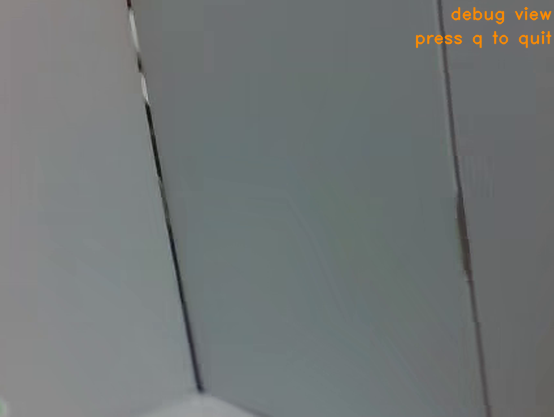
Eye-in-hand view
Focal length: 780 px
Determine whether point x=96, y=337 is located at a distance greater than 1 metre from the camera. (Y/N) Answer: N
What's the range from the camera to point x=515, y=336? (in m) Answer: 0.479 metres
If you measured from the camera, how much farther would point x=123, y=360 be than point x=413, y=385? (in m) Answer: 0.252 metres
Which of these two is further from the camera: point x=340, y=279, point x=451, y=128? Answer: point x=340, y=279
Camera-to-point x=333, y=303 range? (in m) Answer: 0.630 metres
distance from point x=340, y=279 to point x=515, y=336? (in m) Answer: 0.168 metres
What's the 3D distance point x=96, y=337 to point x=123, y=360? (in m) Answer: 0.040 metres
